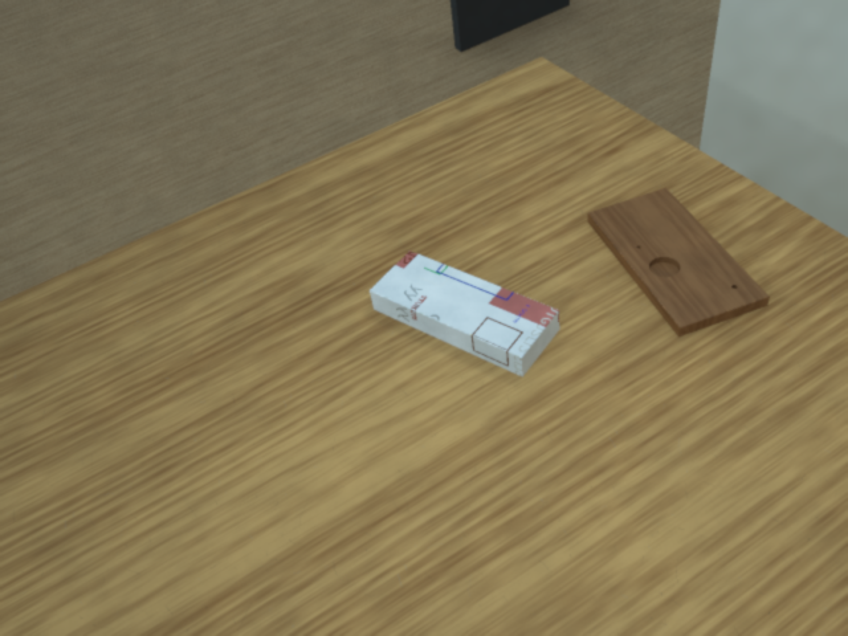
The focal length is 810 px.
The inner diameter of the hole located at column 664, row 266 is 2.9 cm.
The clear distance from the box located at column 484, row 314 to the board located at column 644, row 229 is 9.4 cm.
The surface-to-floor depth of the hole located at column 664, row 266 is 0.7 cm.
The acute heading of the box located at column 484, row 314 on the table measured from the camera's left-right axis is 36°.
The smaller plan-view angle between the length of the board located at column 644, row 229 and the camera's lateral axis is 71°.
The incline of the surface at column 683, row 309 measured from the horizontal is 0°.
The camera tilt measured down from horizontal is 46°.
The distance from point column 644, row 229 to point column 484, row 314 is 20.4 cm.
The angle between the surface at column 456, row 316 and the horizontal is 0°.
